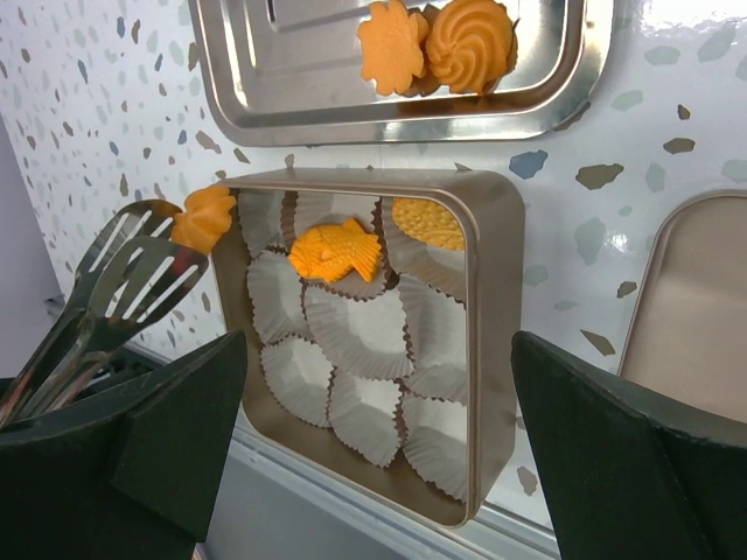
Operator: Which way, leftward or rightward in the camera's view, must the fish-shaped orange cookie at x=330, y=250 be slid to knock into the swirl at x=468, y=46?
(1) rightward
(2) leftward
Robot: (1)
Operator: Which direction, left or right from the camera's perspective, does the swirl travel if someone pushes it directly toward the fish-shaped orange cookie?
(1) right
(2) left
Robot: (2)
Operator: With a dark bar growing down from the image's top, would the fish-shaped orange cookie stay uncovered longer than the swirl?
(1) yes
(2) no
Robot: (1)
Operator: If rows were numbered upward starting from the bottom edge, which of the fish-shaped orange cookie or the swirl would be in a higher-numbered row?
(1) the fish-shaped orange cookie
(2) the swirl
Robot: (2)
